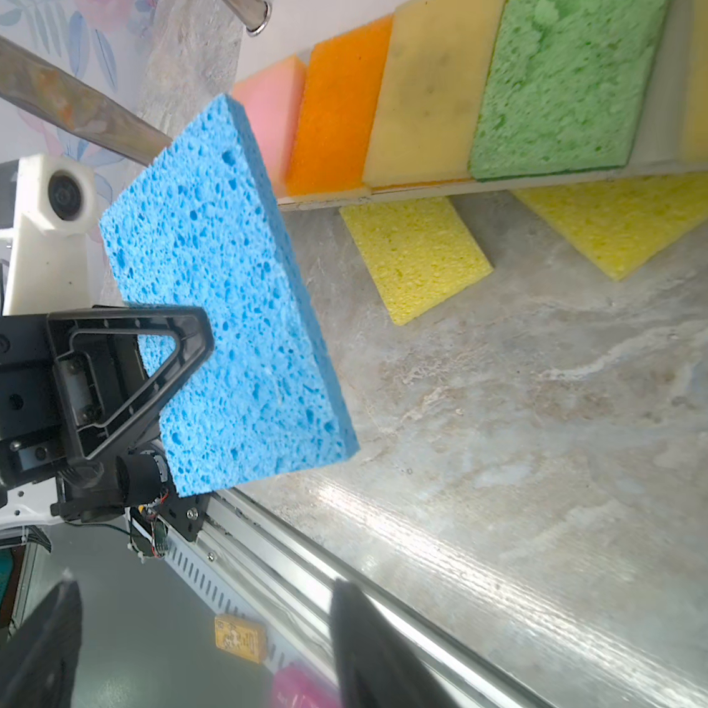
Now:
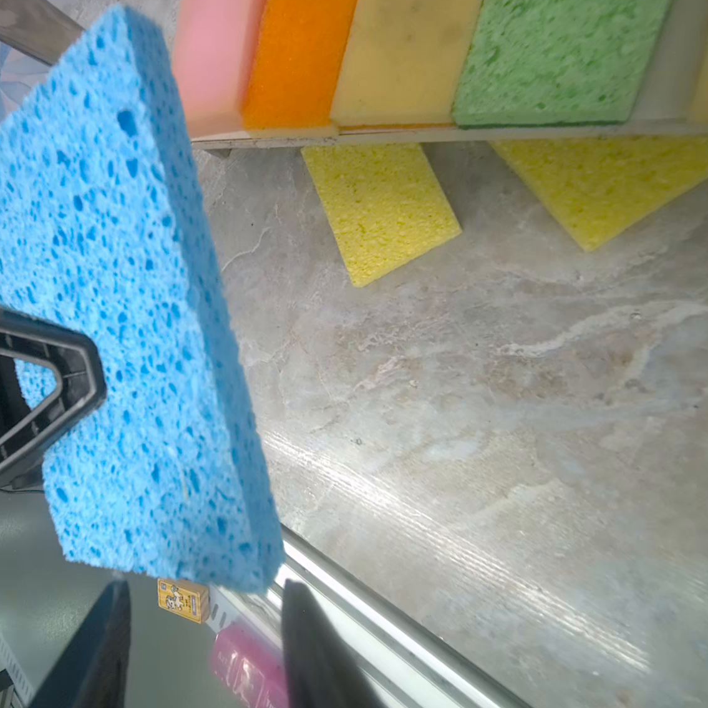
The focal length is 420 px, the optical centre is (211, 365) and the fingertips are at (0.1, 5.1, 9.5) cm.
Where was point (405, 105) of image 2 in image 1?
[427, 166]
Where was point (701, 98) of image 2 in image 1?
[686, 141]
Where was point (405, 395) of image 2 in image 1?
[453, 424]
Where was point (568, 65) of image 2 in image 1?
[566, 125]
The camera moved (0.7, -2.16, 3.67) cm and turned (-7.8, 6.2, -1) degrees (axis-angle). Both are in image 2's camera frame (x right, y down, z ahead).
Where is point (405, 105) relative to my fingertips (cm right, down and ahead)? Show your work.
Match in image 1: (427, 166)
Lens distortion: small
With the camera's turn undone = (427, 166) rotated by (7.8, -6.2, 1) degrees = (390, 107)
Parallax in x = 390 - 405 = -15 px
Pixels from centre = 390 - 211 = 179 px
Depth = (focal length * move right - pixels from centre * move ahead) / parallax = (420 * 0.7 - 179 * 3.67) / (-15) = (294 - 656.93) / (-15) = -362.93 / (-15) = 24.2 cm
Right of the camera ~ 11.3 cm
Down from the camera ~ -14.0 cm
From the fingertips = (right, down, depth) - fingertips = (11.3, -14.0, 24.2) - (0.1, 5.1, 9.5) = (11.2, -19.1, 14.7) cm
If I closed now, would that point be between the fingertips? no
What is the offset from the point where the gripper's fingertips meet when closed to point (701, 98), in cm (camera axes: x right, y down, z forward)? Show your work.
Match in image 1: (686, 141)
Lens distortion: small
With the camera's turn undone = (686, 141) rotated by (7.8, -6.2, 1) degrees = (629, 100)
Parallax in x = 629 - 701 = -72 px
Pixels from centre = 629 - 211 = 418 px
Depth = (focal length * move right - pixels from centre * move ahead) / parallax = (420 * 0.7 - 418 * 3.67) / (-72) = (294 - 1534.06) / (-72) = -1240.06 / (-72) = 17.2 cm
Right of the camera ~ 20.2 cm
Down from the camera ~ -10.2 cm
From the fingertips = (right, down, depth) - fingertips = (20.2, -10.2, 17.2) - (0.1, 5.1, 9.5) = (20.1, -15.3, 7.7) cm
If I closed now, would that point be between the fingertips? no
